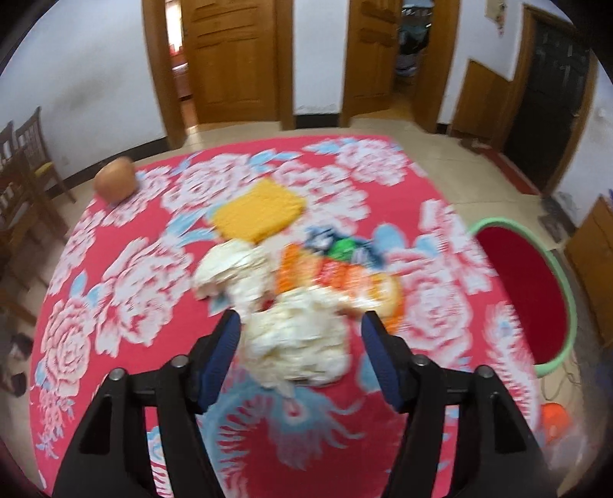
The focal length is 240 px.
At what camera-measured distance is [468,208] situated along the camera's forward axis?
1.115 meters

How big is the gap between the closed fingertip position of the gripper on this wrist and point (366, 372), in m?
0.067

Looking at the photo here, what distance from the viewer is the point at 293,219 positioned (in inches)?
9.02

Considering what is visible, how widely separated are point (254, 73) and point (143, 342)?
6.330 feet

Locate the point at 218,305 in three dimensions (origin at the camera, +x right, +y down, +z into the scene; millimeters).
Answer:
(-68, 42, 177)

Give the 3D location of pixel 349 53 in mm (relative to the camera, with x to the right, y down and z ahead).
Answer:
(320, -1403, 1178)

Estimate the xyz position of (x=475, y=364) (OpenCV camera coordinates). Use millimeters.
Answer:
(142, 92, 140)

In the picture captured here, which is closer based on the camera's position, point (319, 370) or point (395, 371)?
point (395, 371)

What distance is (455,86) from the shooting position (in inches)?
53.93

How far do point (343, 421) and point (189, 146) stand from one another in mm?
1915

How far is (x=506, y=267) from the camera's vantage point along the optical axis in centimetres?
30.8

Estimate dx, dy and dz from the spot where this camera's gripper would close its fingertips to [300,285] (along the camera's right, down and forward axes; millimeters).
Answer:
(-2, -11, 39)

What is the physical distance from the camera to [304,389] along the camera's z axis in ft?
0.457

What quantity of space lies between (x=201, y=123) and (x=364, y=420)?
234.1cm

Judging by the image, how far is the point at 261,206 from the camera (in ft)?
0.740

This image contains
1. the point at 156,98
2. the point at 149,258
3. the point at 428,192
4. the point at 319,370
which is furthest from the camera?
the point at 156,98

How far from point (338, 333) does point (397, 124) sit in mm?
2281

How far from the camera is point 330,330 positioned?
0.400 ft

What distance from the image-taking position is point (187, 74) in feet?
4.561

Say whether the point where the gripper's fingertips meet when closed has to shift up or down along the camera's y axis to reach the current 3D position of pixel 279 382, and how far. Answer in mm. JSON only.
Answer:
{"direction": "down", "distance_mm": 41}

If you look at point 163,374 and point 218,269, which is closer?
point 163,374

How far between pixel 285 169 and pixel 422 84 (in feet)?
7.491

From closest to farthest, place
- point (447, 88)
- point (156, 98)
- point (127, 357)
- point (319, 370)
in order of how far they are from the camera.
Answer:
point (319, 370) → point (127, 357) → point (156, 98) → point (447, 88)

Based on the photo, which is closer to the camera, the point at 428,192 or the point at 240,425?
the point at 240,425

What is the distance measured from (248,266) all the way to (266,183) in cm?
12.1

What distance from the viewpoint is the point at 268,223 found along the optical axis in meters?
0.215

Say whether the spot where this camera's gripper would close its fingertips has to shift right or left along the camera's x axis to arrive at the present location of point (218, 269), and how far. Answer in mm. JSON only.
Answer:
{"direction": "left", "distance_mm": 57}
